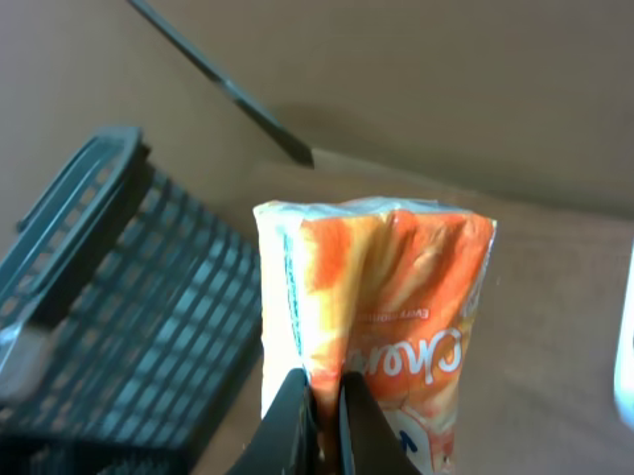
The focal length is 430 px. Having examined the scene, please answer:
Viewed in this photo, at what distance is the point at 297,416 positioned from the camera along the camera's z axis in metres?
0.07

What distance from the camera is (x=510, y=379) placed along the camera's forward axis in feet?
1.14

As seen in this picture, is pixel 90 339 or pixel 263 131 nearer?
pixel 90 339

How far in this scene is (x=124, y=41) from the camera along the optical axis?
0.77m

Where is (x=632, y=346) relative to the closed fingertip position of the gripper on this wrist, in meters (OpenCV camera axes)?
(0.185, 0.031, 0.153)

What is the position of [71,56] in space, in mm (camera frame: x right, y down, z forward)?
(-412, -306, 729)

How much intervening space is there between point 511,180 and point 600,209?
0.296 ft

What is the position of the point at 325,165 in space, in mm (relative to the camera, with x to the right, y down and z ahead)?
(15, -118, 706)

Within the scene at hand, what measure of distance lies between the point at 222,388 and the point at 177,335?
0.11 metres

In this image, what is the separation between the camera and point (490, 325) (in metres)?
0.38

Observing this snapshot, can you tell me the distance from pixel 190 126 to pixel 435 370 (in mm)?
857

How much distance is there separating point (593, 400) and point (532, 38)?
0.26 meters

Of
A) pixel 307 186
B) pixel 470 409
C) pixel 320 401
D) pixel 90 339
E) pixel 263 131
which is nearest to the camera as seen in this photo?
pixel 320 401

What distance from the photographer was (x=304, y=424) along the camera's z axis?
0.255ft

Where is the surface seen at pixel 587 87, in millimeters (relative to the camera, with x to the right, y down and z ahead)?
(179, -99, 274)

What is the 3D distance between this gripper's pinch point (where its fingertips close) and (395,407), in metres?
0.02

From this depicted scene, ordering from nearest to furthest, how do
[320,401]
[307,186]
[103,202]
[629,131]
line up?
[320,401] → [629,131] → [103,202] → [307,186]

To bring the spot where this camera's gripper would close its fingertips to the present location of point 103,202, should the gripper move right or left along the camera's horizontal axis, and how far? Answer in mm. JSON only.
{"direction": "left", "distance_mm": 196}

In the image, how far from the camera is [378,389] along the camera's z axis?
99mm

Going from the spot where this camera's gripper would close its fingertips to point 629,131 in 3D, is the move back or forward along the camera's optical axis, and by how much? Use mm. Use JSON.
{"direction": "forward", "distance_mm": 188}

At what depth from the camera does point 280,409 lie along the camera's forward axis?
2.89 inches

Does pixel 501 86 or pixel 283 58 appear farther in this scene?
pixel 283 58

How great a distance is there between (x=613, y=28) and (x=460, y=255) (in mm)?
221

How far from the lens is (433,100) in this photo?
40.3cm

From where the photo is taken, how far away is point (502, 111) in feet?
1.16

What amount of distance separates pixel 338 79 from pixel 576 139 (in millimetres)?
264

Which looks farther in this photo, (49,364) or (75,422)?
(75,422)
